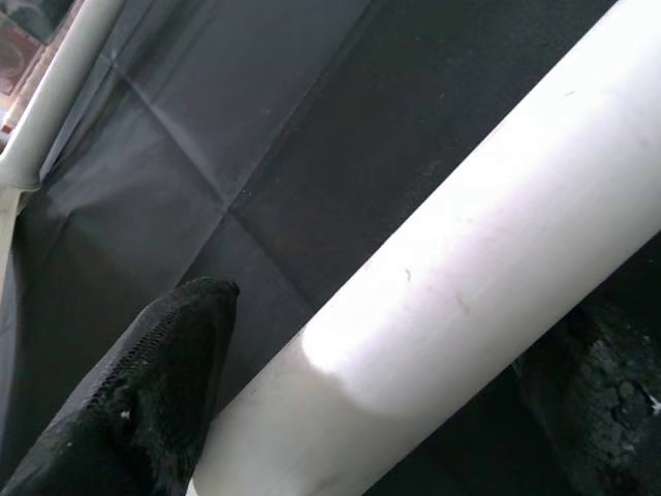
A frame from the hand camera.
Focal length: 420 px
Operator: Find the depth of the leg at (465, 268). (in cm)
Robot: It's about 6.8cm away.
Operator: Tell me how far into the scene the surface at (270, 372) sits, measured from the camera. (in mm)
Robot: The camera is 82mm from the surface at (270, 372).
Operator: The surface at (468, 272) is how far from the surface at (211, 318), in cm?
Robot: 4.9cm
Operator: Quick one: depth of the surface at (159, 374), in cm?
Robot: I'd say 6.4cm.
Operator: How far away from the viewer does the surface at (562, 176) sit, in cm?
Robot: The depth is 6.7cm.
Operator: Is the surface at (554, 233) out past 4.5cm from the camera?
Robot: yes
